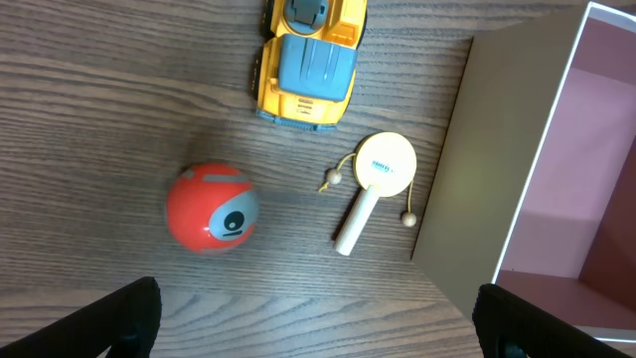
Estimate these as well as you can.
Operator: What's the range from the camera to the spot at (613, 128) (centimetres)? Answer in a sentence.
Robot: From the viewpoint of this photo, the spot at (613, 128) is 28.7 cm away.
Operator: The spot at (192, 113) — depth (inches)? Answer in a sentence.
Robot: The spot at (192, 113) appears at a camera distance of 8.8 in.
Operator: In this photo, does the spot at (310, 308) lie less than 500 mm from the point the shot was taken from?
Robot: yep
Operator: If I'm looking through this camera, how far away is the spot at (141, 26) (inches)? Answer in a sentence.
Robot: In this image, the depth of the spot at (141, 26) is roughly 8.1 in.
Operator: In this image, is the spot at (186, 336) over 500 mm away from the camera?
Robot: nope
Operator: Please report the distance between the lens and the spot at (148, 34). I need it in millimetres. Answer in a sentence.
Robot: The spot at (148, 34) is at a depth of 208 mm.
